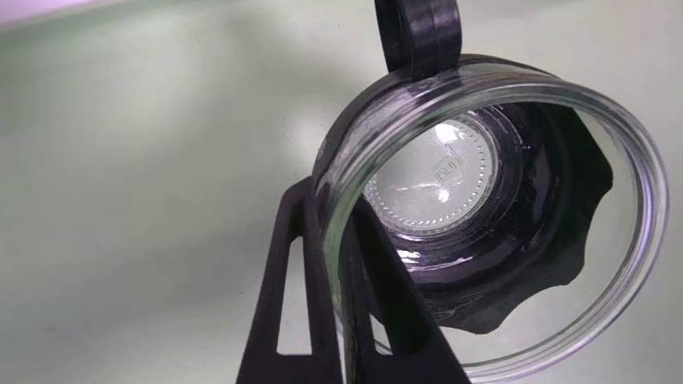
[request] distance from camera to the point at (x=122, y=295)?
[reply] about 19.3 centimeters
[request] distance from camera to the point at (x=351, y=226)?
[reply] about 10.6 centimeters
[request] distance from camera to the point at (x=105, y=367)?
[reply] about 19.0 centimeters
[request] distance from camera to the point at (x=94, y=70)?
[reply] about 19.6 centimeters
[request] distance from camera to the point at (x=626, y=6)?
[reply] about 23.9 centimeters
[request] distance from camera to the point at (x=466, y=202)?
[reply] about 14.1 centimeters
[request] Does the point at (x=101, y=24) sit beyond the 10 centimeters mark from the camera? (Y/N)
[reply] Y
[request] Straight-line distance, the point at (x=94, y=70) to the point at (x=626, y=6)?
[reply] about 22.8 centimeters
